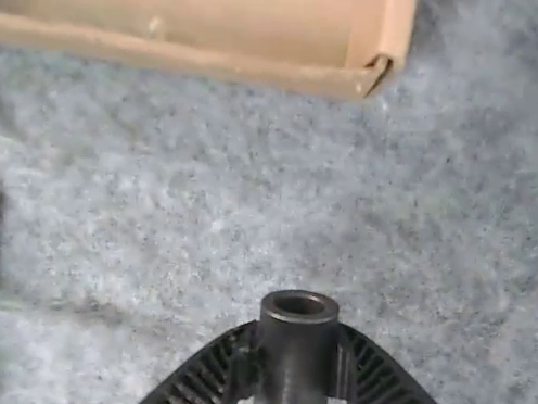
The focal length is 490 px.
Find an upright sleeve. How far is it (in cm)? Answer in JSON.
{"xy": [296, 379], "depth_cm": 11.4}
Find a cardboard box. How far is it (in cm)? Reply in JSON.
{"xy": [241, 64], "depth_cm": 10.6}
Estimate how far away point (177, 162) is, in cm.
14.3
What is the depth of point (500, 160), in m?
0.140
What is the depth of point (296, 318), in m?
0.111
